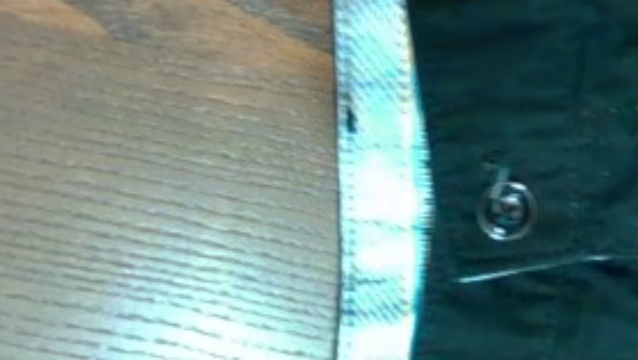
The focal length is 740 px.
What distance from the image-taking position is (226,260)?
0.674 feet

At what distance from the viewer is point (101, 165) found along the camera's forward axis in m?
0.204

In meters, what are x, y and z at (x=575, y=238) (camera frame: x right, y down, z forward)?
(0.072, 0.016, 0.201)

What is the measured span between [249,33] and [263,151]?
0.030 m

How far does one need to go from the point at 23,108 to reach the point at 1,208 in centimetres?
2.8

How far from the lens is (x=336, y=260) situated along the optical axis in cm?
20.4

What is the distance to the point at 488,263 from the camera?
203mm

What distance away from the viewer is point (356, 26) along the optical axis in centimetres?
19.7

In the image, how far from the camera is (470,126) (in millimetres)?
201

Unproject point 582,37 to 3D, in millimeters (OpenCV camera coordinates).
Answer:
(70, -38, 197)

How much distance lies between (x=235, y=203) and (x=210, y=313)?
1.25 inches

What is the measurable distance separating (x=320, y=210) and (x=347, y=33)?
0.047 meters

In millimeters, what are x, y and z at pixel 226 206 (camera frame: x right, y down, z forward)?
(-24, 7, 204)

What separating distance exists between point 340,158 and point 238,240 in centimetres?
3.6

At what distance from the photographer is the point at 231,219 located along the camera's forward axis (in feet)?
0.669

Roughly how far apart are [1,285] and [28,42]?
6.6 cm

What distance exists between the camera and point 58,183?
0.670ft

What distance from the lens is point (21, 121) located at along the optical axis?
0.203 metres
